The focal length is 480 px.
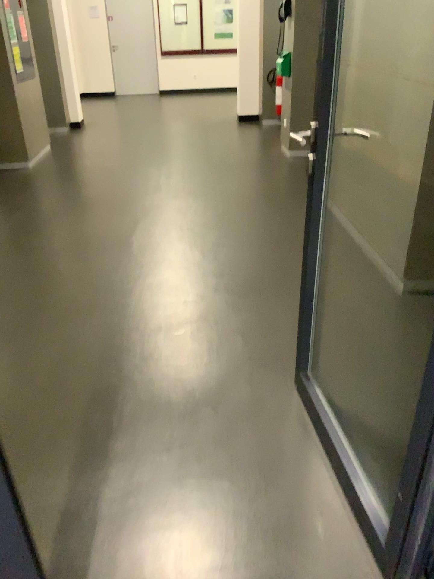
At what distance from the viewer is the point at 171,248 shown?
3389mm

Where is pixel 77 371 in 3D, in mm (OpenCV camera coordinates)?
(-637, 401, 2213)

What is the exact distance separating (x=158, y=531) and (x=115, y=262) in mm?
2012

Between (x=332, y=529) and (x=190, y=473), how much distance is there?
0.50m

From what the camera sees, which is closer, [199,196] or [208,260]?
[208,260]

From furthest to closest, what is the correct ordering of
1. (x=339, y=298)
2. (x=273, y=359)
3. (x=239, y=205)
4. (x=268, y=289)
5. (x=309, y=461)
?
(x=239, y=205), (x=268, y=289), (x=273, y=359), (x=339, y=298), (x=309, y=461)

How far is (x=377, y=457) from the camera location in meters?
1.69

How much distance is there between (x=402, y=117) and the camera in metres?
2.59

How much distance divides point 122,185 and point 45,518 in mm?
3634

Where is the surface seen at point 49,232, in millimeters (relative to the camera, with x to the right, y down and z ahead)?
(-1282, -387, 3725)

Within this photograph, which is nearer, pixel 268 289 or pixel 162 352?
pixel 162 352

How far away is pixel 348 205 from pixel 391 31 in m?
1.06

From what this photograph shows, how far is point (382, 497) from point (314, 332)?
1.99 ft

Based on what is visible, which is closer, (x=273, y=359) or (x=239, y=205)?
(x=273, y=359)

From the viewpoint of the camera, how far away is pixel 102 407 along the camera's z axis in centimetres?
199

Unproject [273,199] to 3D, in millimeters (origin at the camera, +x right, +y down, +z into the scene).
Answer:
(508, -743, 4270)

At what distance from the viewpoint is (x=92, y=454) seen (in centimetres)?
177

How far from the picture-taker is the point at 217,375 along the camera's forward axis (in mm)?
2150

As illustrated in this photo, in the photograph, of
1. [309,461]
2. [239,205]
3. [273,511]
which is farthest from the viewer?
[239,205]

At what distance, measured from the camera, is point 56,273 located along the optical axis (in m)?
3.10

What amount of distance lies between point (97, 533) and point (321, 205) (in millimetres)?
1282

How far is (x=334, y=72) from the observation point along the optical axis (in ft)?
4.81

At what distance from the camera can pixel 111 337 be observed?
8.05ft
